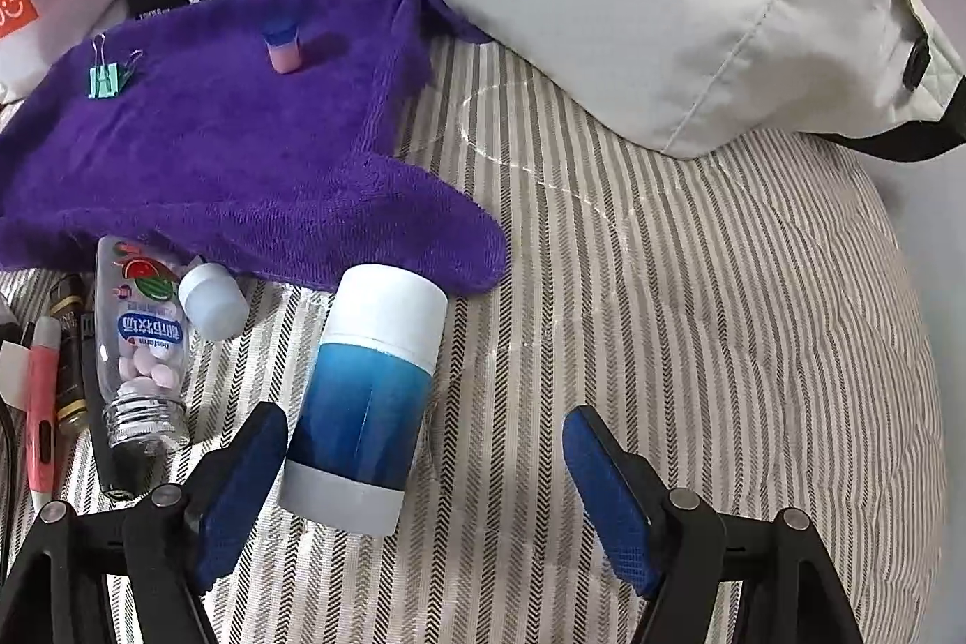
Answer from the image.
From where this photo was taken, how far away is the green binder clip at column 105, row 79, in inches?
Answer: 8.9 in
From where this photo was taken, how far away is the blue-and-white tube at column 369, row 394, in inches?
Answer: 4.3 in
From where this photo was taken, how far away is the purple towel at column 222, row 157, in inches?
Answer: 7.5 in
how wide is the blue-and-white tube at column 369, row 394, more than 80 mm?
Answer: no
